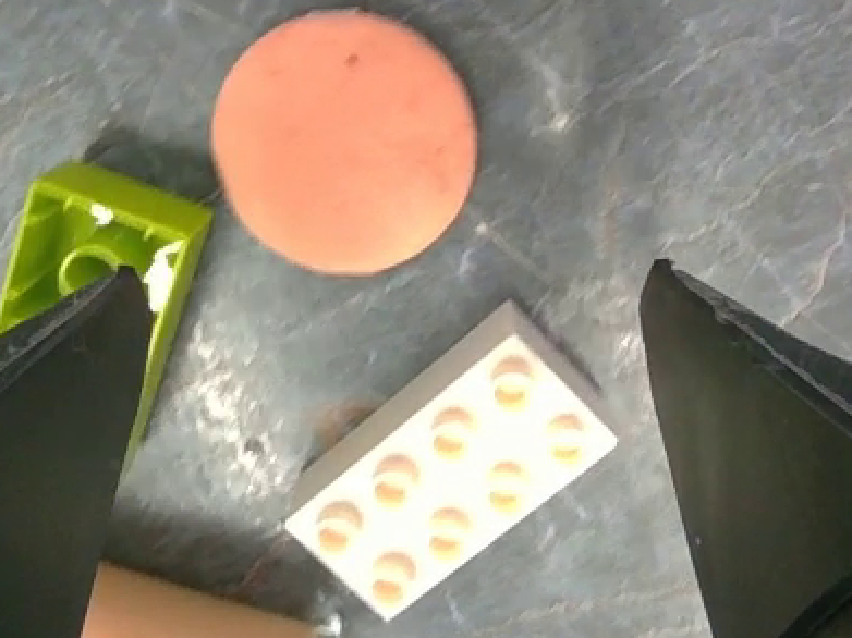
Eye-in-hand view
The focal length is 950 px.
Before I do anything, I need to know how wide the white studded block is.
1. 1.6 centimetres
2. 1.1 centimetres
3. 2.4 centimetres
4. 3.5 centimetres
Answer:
4
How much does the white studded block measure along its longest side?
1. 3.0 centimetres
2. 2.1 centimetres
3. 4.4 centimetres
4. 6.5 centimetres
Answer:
4
